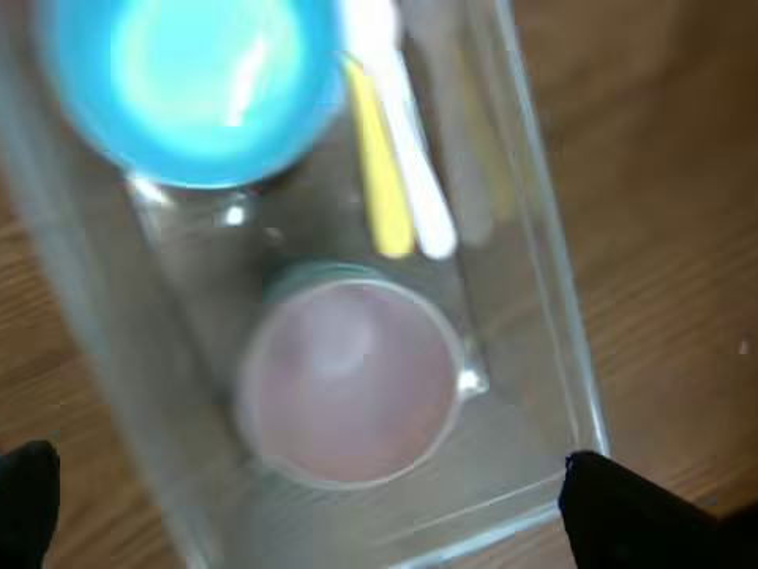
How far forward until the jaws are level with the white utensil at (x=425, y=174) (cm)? about 20.6 centimetres
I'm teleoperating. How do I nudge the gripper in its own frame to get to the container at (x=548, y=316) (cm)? right 14.2 centimetres, then down 8.1 centimetres, then forward 19.9 centimetres
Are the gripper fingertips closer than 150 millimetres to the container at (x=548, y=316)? no
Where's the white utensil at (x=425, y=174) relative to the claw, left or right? right
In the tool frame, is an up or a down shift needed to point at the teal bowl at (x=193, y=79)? up
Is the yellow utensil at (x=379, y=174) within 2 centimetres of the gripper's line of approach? no
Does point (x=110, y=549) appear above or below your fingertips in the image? below
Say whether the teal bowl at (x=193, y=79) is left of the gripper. yes
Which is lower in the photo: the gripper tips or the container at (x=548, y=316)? the gripper tips
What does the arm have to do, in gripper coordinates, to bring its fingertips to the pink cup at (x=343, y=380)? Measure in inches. right 0.4 inches, then down 1.5 inches, then forward 3.1 inches
